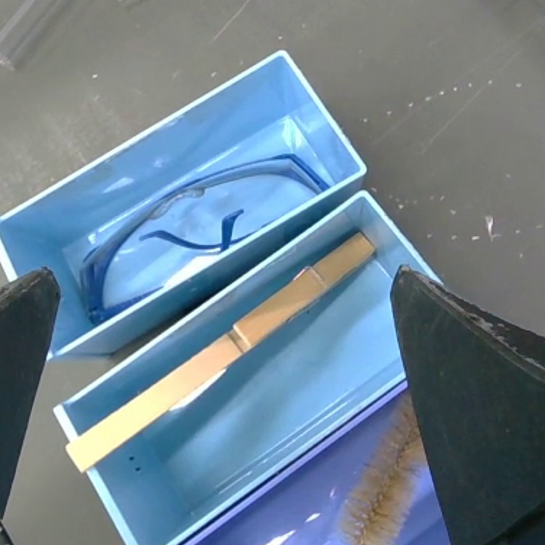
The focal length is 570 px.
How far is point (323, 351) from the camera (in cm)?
30.3
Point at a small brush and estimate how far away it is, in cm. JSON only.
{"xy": [377, 505], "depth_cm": 24.3}
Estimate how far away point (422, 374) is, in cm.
12.7
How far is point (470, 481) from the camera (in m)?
0.102
